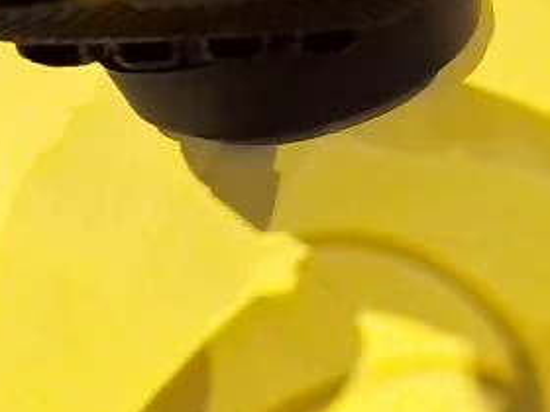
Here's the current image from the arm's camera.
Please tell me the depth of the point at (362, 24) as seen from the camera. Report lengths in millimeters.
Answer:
72 mm.
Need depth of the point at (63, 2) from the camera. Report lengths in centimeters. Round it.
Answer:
6 cm.
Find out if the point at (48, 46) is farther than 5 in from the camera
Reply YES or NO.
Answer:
NO.
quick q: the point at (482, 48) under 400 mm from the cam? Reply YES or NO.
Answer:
YES.
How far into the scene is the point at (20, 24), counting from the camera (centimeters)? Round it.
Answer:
6 cm.
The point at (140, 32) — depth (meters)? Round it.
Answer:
0.06 m.
